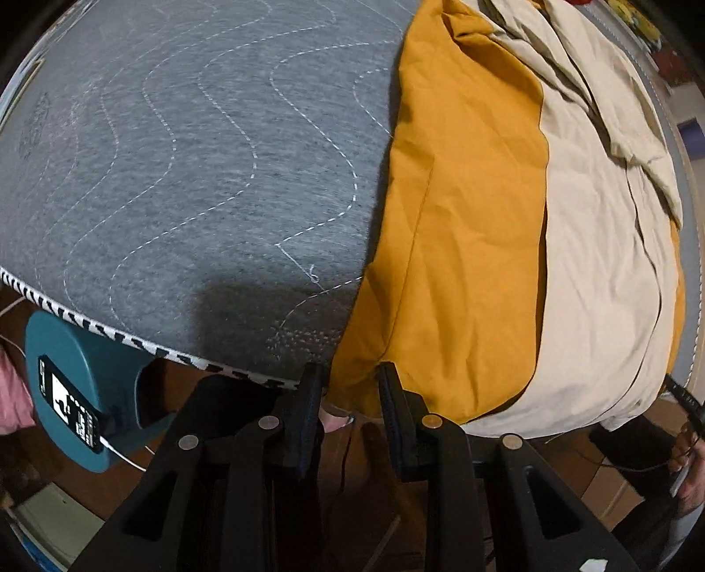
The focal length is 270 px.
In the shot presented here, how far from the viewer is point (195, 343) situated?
4.39 inches

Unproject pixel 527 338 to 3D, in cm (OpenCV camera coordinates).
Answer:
(10.4, 2.4, 13.4)

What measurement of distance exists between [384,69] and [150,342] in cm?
19.9

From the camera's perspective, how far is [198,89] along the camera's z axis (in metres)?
0.10

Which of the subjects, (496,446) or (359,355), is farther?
(359,355)

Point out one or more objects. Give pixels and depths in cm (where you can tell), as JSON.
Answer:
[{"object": "grey quilted mattress", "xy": [185, 167], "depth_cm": 10.6}, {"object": "garment", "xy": [463, 246], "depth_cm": 12.0}, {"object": "teal stand", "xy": [83, 387]}, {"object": "phone", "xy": [68, 404]}]

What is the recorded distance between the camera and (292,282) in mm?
117

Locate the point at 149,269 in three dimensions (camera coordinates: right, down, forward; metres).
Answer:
(-0.099, -0.014, 0.106)

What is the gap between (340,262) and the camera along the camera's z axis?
120mm

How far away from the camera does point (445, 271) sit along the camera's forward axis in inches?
4.67

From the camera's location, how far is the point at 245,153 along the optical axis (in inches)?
4.34

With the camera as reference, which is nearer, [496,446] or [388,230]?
[496,446]

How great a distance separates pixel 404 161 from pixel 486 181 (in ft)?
0.15

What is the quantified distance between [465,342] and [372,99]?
0.447 ft

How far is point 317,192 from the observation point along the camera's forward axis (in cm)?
11.7

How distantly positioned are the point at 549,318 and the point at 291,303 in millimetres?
156

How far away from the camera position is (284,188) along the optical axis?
0.11 metres

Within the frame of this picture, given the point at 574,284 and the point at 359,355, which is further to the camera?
the point at 574,284
